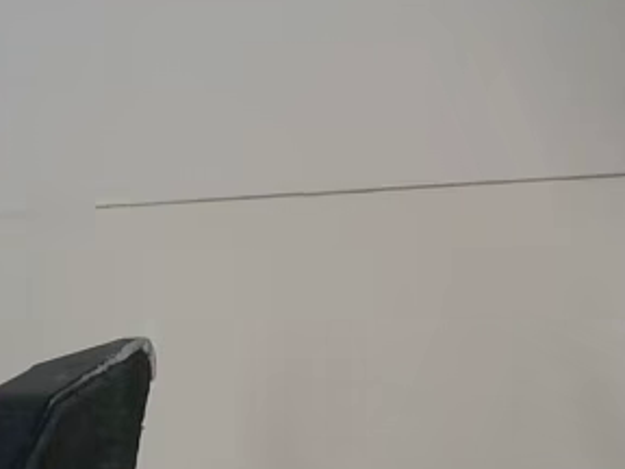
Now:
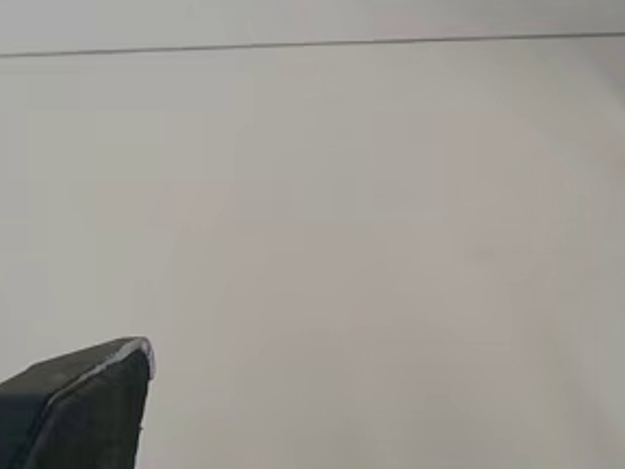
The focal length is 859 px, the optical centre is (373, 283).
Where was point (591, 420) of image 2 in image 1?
out of view
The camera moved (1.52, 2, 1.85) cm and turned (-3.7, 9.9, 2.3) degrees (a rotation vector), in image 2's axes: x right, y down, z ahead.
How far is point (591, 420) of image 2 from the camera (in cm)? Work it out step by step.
Same point in image 1: out of view, so can't triangulate
Depth ≈ 19.1 cm
